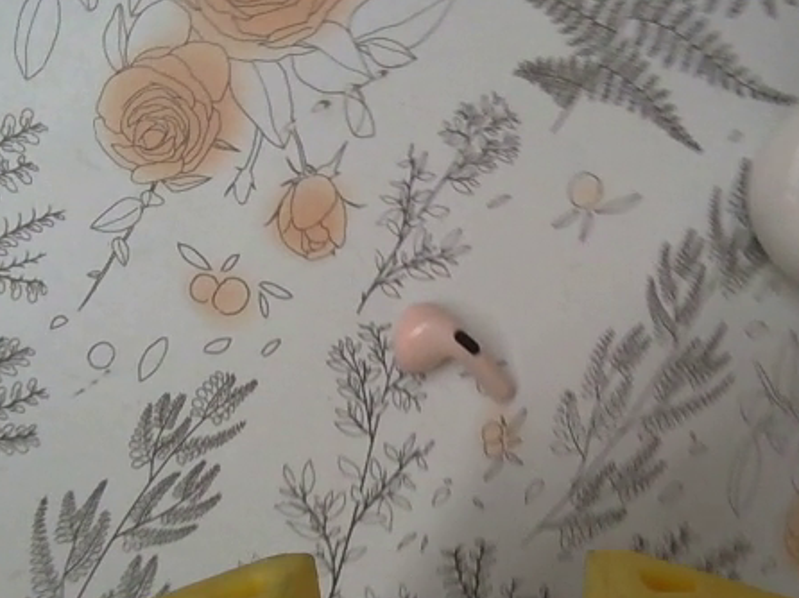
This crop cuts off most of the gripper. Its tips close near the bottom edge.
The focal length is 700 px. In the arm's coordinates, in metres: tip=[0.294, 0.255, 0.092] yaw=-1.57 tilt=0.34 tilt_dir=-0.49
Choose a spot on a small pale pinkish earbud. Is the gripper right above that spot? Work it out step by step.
Small pale pinkish earbud: at (429, 337)
Going straight down, the gripper lands at: (395, 423)
Error right in the image ≈ 0.009 m
Error up in the image ≈ 0.021 m
Image right, in the arm's axes = (cos(yaw), sin(yaw)) = (cos(-1.57), sin(-1.57)) = (0.001, -1.000)
Image up, in the arm's axes = (-sin(yaw), cos(yaw)) = (1.000, 0.001)
Move = error right * image right + error up * image up = 0.009 * (0.001, -1.000) + 0.021 * (1.000, 0.001) = (0.021, -0.009) m
Goal = tip + move = (0.294, 0.255) + (0.021, -0.009) = (0.315, 0.246) m
Distance to move = sqrt(0.021^2 + (-0.009)^2) = 0.023 m
Lined up (within 0.02 m)? 0.023 >= 0.02, so no
